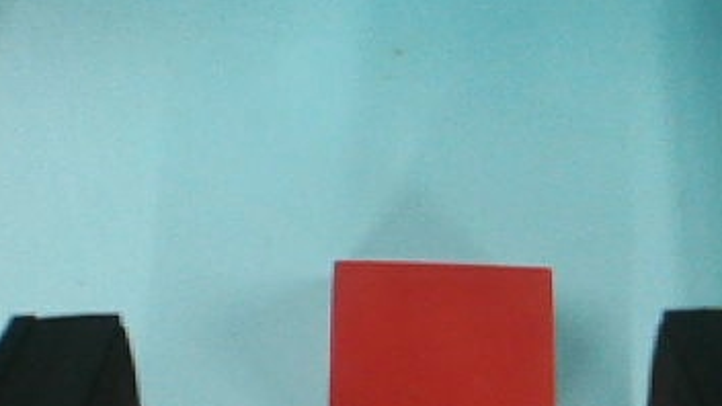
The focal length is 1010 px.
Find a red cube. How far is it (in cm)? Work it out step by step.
Position in the image: (442, 347)
Edge pixels: (331, 377), (555, 383)
Apparent span = √((555 − 331)² + (383 − 377)²) = 224 px
True span ≈ 3.5 cm
Distance from the camera = focal length × true span ÷ apparent span = 1010 × 3.5 ÷ 224 = 15.8 cm
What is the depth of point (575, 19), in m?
0.22
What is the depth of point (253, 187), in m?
0.20
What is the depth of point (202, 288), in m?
0.20
